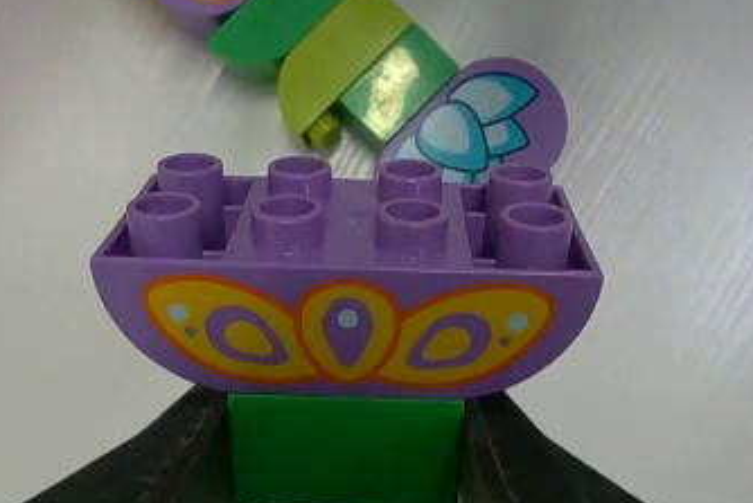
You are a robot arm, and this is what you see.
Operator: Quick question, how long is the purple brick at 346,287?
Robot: Probably 6.2 centimeters.
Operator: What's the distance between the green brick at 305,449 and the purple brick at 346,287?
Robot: They're about 2.8 centimeters apart.
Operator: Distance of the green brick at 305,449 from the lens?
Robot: Close to 12.2 centimeters.
